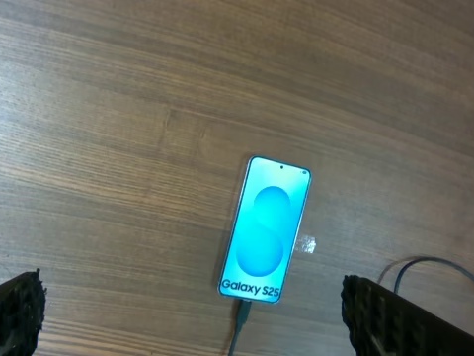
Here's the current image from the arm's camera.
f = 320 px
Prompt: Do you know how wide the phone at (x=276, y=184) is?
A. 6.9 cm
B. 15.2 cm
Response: A

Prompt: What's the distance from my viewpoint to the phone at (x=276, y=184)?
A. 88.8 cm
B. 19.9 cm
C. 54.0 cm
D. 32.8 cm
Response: D

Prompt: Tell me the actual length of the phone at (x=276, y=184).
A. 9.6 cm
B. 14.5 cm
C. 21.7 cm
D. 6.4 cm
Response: B

